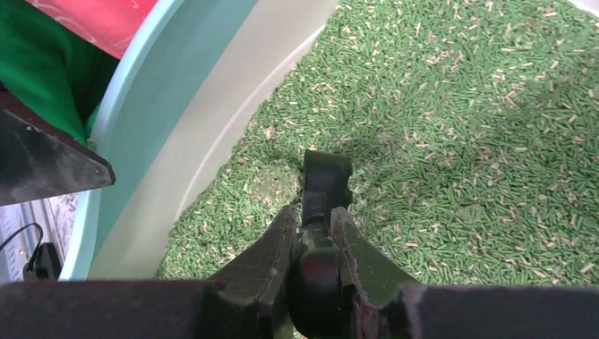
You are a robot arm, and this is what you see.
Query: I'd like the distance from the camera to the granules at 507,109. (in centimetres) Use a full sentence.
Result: In this image, the depth of the granules at 507,109 is roughly 23.2 centimetres.
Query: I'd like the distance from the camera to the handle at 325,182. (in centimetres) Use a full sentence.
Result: In this image, the depth of the handle at 325,182 is roughly 20.2 centimetres.
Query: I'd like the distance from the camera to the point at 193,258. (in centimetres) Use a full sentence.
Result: In this image, the depth of the point at 193,258 is roughly 32.5 centimetres.
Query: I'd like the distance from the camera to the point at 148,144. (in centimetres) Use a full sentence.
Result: In this image, the depth of the point at 148,144 is roughly 26.8 centimetres.
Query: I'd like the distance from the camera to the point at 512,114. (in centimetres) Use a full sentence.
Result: In this image, the depth of the point at 512,114 is roughly 23.1 centimetres.
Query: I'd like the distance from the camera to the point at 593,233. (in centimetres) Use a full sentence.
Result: In this image, the depth of the point at 593,233 is roughly 20.1 centimetres.
